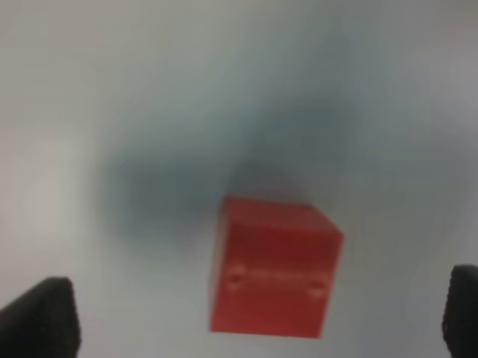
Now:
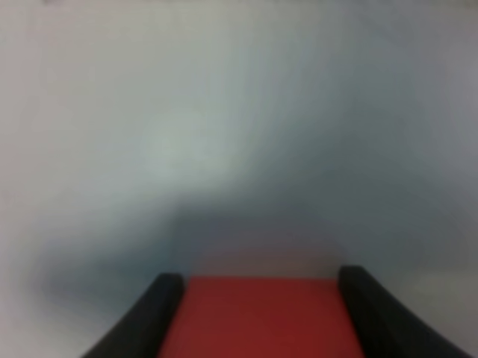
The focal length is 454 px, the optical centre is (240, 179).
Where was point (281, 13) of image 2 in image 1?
out of view
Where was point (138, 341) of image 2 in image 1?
on the gripper
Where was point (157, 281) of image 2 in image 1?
on the gripper
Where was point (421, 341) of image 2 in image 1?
on the gripper
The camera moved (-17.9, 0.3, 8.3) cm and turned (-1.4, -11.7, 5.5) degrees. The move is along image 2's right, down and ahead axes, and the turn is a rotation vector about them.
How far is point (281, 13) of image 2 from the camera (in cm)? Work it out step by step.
In image 1: out of view, so can't triangulate
Depth by eye ≈ 11.0 cm
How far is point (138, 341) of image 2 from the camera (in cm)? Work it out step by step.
In image 1: it moves with the camera, so can't triangulate
Depth by eye ≈ 8.6 cm
